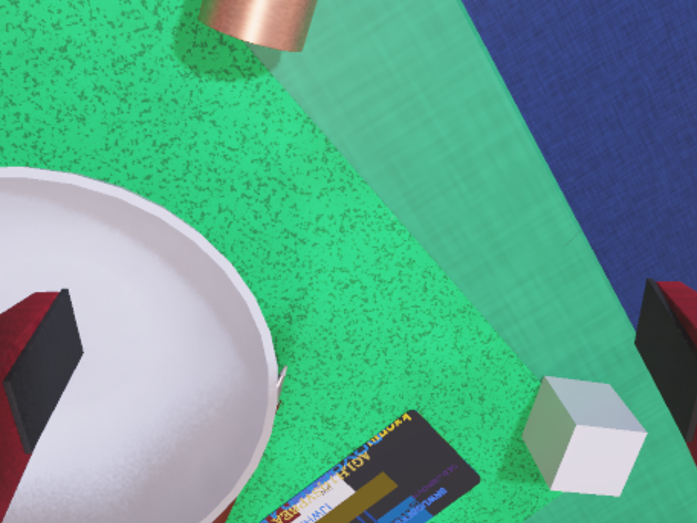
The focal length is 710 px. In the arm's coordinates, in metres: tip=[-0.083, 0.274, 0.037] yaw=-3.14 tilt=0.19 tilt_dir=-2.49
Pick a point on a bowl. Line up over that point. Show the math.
Bowl: pixel (138, 380)
Going straight down, the gripper lands at: (302, 120)
Error right in the picture ≈ -0.067 m
Error up in the picture ≈ -0.096 m
Picture right, in the arm's axes = (cos(yaw), sin(yaw)) = (cos(-3.14), sin(-3.14)) = (-1.000, -0.002)
Picture up, in the arm's axes = (-sin(yaw), cos(yaw)) = (0.002, -1.000)
Move = error right * picture right + error up * picture up = -0.067 * (-1.000, -0.002) + (-0.096) * (0.002, -1.000) = (0.067, 0.096) m
Target = tip + move = (-0.083, 0.274) + (0.067, 0.096) = (-0.016, 0.370) m
Distance to move = sqrt(0.067^2 + 0.096^2) = 0.117 m
Lined up to begin with (within 0.02 m)? 0.117 >= 0.02, so no
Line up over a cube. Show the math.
Cube: pixel (583, 436)
Going straight down, the gripper lands at: (302, 120)
Error right in the picture ≈ 0.100 m
Error up in the picture ≈ -0.124 m
Picture right, in the arm's axes = (cos(yaw), sin(yaw)) = (cos(-3.14), sin(-3.14)) = (-1.000, -0.002)
Picture up, in the arm's axes = (-sin(yaw), cos(yaw)) = (0.002, -1.000)
Move = error right * picture right + error up * picture up = 0.100 * (-1.000, -0.002) + (-0.124) * (0.002, -1.000) = (-0.100, 0.124) m
Target = tip + move = (-0.083, 0.274) + (-0.100, 0.124) = (-0.183, 0.398) m
Distance to move = sqrt((-0.100)^2 + 0.124^2) = 0.159 m
Lined up to begin with (within 0.02 m)? 0.159 >= 0.02, so no
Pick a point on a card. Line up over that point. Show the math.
Card: pixel (370, 499)
Going straight down, the gripper lands at: (302, 120)
Error right in the picture ≈ 0.021 m
Error up in the picture ≈ -0.171 m
Picture right, in the arm's axes = (cos(yaw), sin(yaw)) = (cos(-3.14), sin(-3.14)) = (-1.000, -0.002)
Picture up, in the arm's axes = (-sin(yaw), cos(yaw)) = (0.002, -1.000)
Move = error right * picture right + error up * picture up = 0.021 * (-1.000, -0.002) + (-0.171) * (0.002, -1.000) = (-0.021, 0.171) m
Target = tip + move = (-0.083, 0.274) + (-0.021, 0.171) = (-0.104, 0.445) m
Distance to move = sqrt((-0.021)^2 + 0.171^2) = 0.172 m
Lined up to begin with (within 0.02 m)? 0.172 >= 0.02, so no
